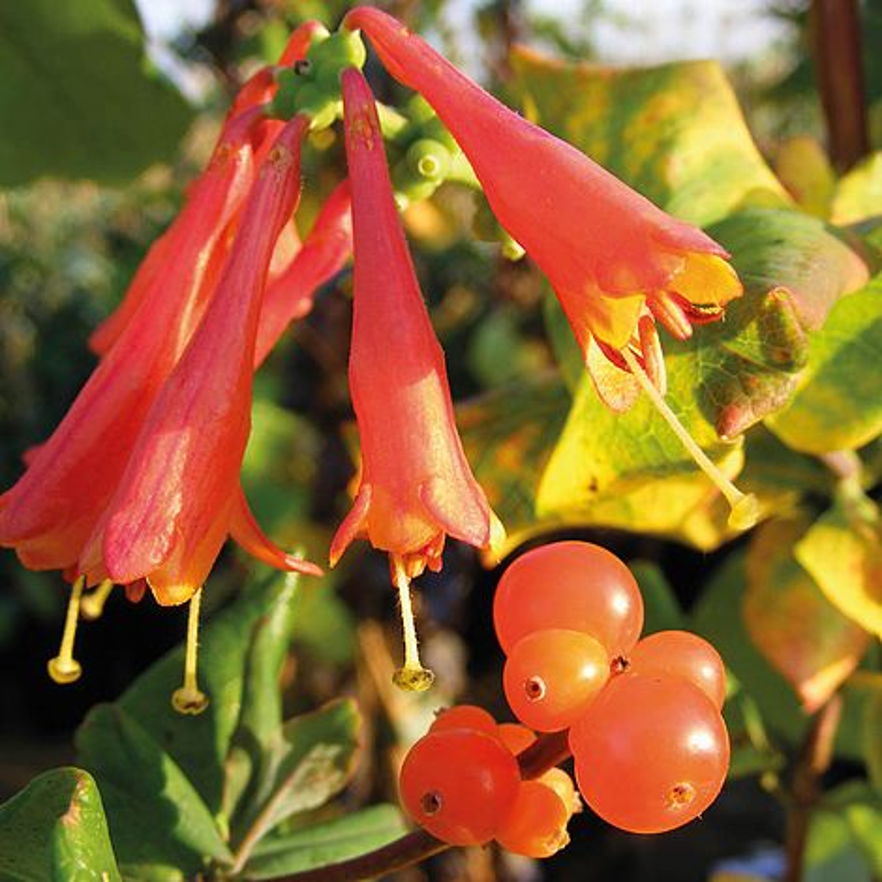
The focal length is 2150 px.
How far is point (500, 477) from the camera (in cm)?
21.7
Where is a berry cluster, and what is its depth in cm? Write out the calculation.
Location: (584, 697)
Edges: (438, 836), (685, 633)
Size in pixels = sqrt((685 - 438)**2 + (836 - 633)**2) = 320 px
True size ~ 2.3 cm
Distance from the camera = focal length * true size / size in pixels = 2150 * 2.3 / 320 = 15.5 cm
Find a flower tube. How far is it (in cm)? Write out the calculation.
Location: (398, 391)
Edges: (353, 70), (426, 684)
Size in pixels = sqrt((426 - 353)**2 + (684 - 70)**2) = 618 px
True size ~ 4.7 cm
Distance from the camera = focal length * true size / size in pixels = 2150 * 4.7 / 618 = 16.4 cm
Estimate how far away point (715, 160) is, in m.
0.213
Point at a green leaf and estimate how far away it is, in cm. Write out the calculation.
Location: (655, 130)
Edges: (513, 64), (789, 199)
Size in pixels = sqrt((789 - 513)**2 + (199 - 64)**2) = 307 px
True size ~ 3.1 cm
Distance from the camera = focal length * true size / size in pixels = 2150 * 3.1 / 307 = 21.7 cm
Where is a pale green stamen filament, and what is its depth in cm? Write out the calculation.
Location: (725, 486)
Edges: (622, 349), (753, 524)
Size in pixels = sqrt((753 - 622)**2 + (524 - 349)**2) = 219 px
True size ~ 1.7 cm
Distance from the camera = focal length * true size / size in pixels = 2150 * 1.7 / 219 = 16.7 cm
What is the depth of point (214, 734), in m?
0.194
